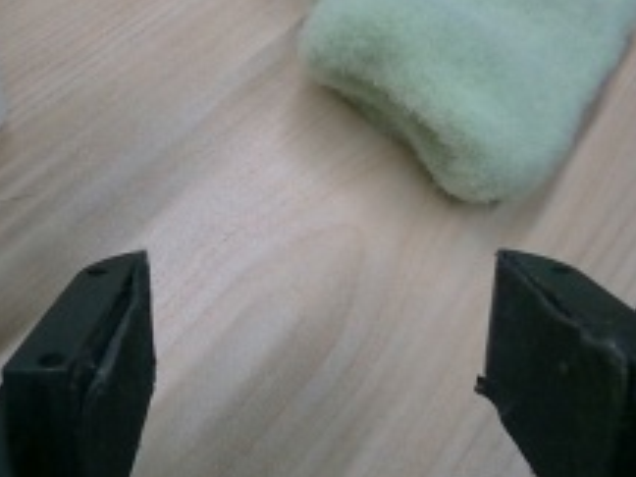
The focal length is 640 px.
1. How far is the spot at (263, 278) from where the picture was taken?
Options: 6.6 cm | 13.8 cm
13.8 cm
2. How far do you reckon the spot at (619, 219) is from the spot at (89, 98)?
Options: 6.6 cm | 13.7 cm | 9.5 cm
13.7 cm
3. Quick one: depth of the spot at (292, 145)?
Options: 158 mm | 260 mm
158 mm
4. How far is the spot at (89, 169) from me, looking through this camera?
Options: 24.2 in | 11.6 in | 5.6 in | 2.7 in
5.6 in
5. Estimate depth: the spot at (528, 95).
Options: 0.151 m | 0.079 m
0.151 m
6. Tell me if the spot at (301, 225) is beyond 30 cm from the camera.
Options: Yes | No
No
